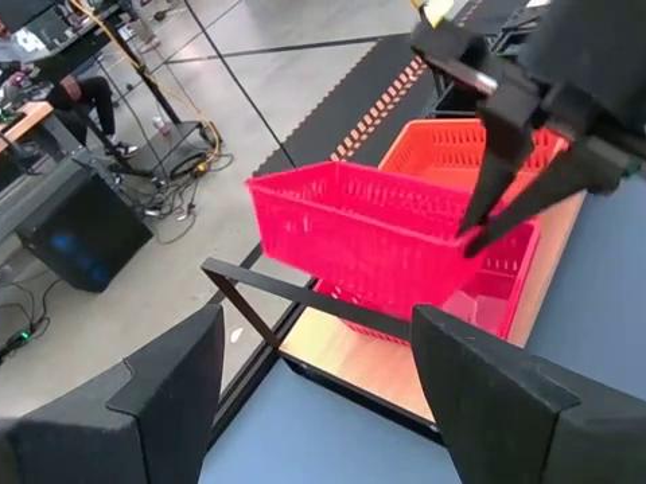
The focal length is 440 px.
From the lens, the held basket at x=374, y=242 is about 0.27 m away.
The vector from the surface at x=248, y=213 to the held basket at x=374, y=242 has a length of 2.21 m.
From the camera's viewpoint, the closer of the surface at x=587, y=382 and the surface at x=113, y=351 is the surface at x=587, y=382.
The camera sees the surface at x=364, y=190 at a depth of 0.37 m.
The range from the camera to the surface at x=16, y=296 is 2.73 m.
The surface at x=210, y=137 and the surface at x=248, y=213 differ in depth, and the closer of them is the surface at x=248, y=213.
